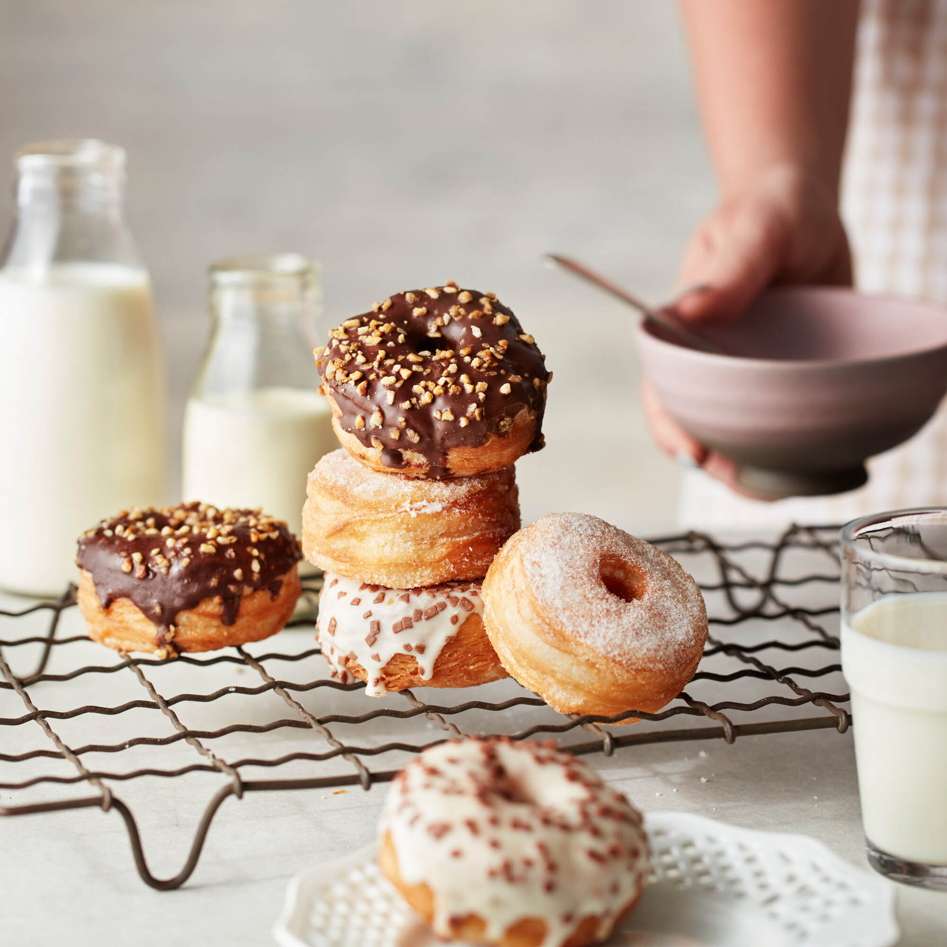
Operator: How much length does the stack of donuts have?
Robot: Roughly 14.4 centimetres.
Operator: Set the gripper width for the stack of donuts: how wide is it?
Robot: Looks like 7.1 centimetres.
Operator: distance camera the white icing donut at (404, 634)
Robot: Approximately 64.8 centimetres.
Operator: How far away does the glass milk bottle at (258, 389) sit from the point where this was shot?
Robot: Around 77.3 centimetres.
